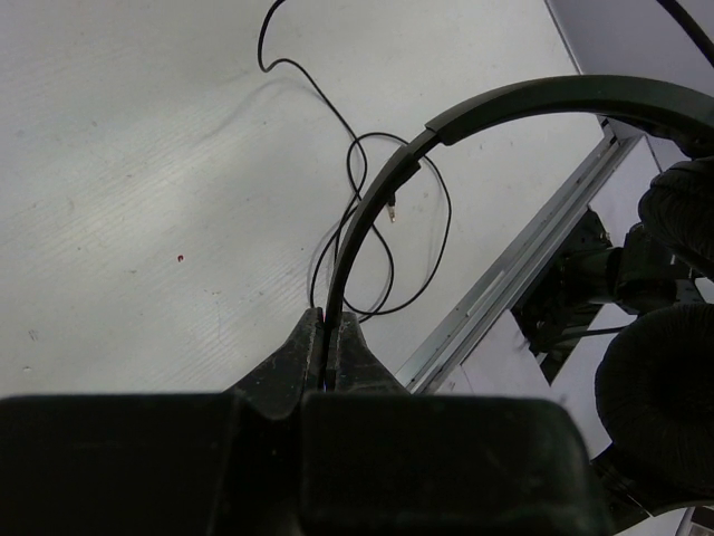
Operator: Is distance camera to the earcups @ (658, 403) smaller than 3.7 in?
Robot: no
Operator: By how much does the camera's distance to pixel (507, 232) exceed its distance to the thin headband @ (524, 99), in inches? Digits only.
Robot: 14.9
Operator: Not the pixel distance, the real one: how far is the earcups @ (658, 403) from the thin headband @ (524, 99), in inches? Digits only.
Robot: 4.8
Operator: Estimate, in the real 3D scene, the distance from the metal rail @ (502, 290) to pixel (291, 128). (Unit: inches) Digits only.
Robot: 10.9
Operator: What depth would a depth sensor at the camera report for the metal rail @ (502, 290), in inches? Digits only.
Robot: 18.5
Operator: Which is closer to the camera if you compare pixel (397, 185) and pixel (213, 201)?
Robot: pixel (397, 185)
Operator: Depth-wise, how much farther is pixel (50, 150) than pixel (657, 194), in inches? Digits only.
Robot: 5.6
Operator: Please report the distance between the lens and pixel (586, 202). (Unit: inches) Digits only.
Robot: 21.8
